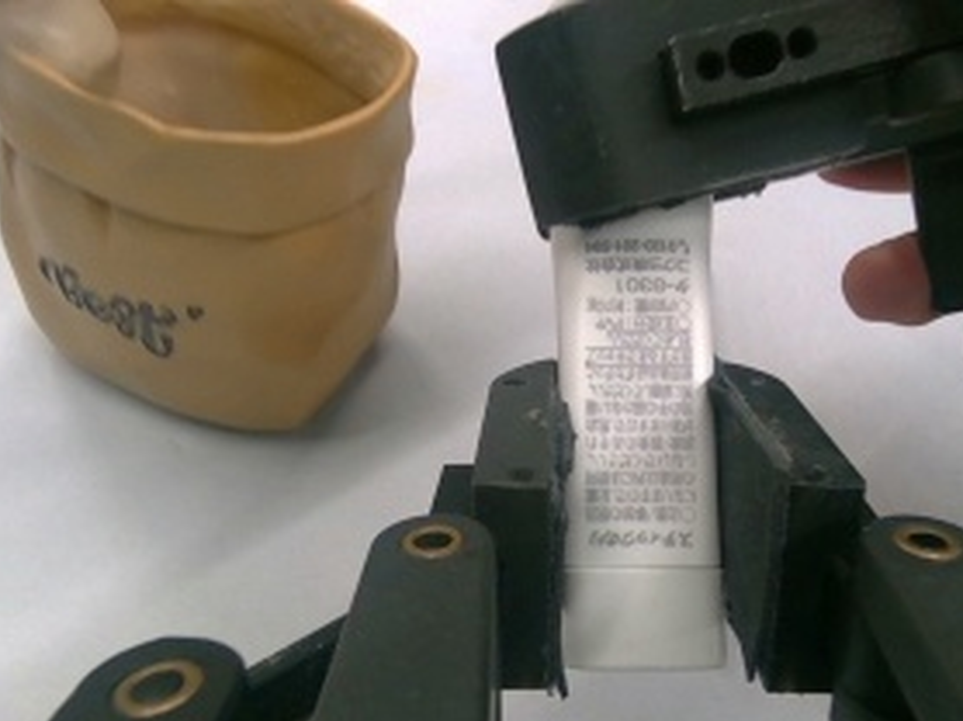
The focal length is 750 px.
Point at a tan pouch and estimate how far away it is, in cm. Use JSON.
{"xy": [199, 178], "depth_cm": 12.5}
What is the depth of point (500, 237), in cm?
24.9
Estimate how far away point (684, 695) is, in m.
0.158
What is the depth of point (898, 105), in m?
0.088
